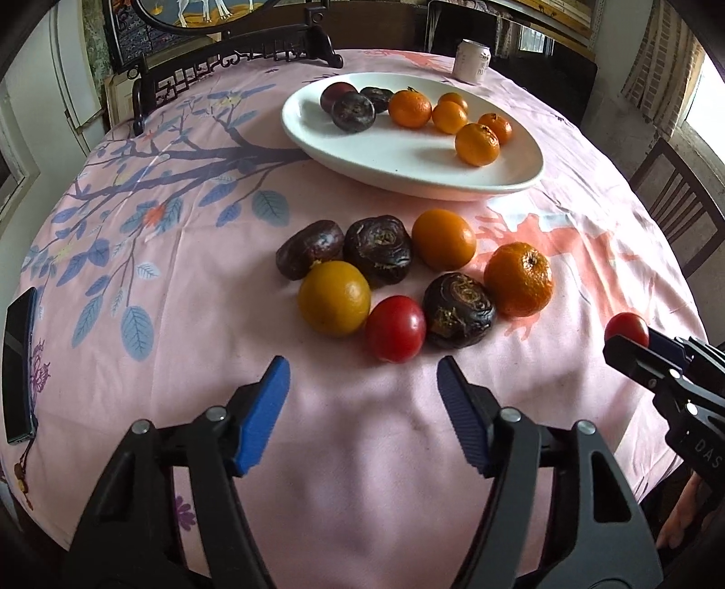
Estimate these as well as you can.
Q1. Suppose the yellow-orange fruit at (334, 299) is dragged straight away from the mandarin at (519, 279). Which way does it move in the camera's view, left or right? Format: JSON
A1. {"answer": "left"}

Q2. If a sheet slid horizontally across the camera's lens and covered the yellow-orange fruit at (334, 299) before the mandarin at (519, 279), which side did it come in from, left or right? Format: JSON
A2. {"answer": "left"}

